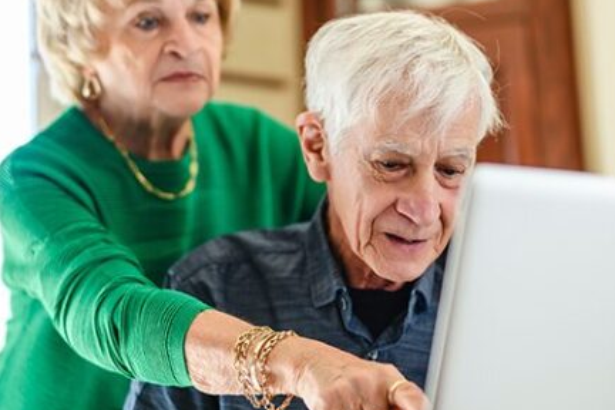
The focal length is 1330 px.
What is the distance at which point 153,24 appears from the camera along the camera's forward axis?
1.51 m

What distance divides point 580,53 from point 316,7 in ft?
2.04

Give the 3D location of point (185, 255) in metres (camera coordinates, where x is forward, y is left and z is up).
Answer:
(1.45, 0.13, -0.06)

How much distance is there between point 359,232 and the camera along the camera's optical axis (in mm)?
1377

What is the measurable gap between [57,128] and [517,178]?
0.80m

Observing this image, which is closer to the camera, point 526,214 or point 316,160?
point 526,214

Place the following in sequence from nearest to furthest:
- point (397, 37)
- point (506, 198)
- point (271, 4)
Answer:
point (506, 198), point (397, 37), point (271, 4)

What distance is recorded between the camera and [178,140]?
155 cm

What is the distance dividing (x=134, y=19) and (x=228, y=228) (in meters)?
0.27

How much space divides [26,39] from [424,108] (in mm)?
1551

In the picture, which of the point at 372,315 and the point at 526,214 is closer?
the point at 526,214

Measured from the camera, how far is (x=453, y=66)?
4.41 feet

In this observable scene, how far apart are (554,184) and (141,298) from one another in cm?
50

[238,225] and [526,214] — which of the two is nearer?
[526,214]

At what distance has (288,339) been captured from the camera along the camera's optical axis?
3.71ft

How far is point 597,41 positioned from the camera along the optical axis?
10.1ft

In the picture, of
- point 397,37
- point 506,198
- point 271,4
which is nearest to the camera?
point 506,198

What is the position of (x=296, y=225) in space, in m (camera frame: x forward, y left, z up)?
(1.48, 0.01, -0.02)

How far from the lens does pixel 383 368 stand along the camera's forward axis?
1057mm

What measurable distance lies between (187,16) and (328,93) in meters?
0.23

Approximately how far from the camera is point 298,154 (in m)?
1.61

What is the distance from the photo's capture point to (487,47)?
4.87ft

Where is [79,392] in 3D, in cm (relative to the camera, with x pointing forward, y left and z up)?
(148, 26, -21)
